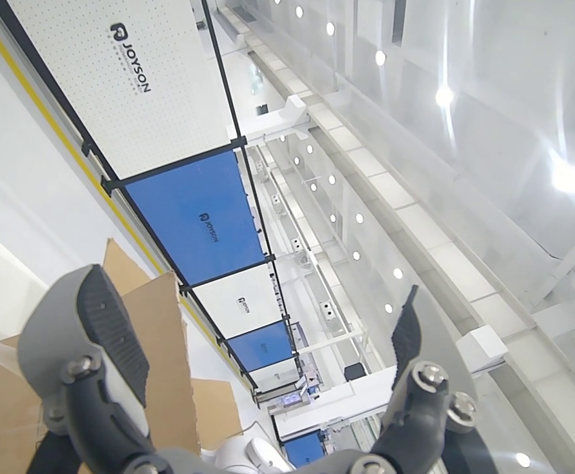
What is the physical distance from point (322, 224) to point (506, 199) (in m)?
5.611

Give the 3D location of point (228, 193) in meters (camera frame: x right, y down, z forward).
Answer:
(-0.535, -0.403, 2.857)

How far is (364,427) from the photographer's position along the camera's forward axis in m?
8.822

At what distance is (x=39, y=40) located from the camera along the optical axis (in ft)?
5.616

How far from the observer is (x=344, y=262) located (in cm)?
1125.7

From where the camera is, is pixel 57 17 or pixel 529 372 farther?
pixel 529 372

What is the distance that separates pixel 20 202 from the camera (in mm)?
1348

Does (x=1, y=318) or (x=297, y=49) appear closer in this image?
(x=1, y=318)

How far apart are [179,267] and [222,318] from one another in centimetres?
123.1

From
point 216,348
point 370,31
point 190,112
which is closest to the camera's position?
point 190,112

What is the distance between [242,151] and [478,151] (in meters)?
7.596

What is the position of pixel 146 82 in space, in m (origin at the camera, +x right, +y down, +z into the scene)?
(-0.935, -1.029, 2.068)

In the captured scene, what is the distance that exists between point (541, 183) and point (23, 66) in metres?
8.764

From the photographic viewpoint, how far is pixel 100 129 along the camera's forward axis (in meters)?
2.153

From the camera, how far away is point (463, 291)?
8344 mm

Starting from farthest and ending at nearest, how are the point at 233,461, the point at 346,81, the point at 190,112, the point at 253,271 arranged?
the point at 346,81, the point at 253,271, the point at 190,112, the point at 233,461

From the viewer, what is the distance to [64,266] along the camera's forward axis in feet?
4.986

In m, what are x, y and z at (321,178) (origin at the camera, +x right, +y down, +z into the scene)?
(1.270, -2.192, 12.231)

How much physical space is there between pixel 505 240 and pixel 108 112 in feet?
30.450

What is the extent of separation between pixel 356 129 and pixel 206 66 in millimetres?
10248

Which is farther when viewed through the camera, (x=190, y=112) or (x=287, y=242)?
(x=287, y=242)

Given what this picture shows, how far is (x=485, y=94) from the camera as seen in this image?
7283mm

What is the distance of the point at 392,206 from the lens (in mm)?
10002
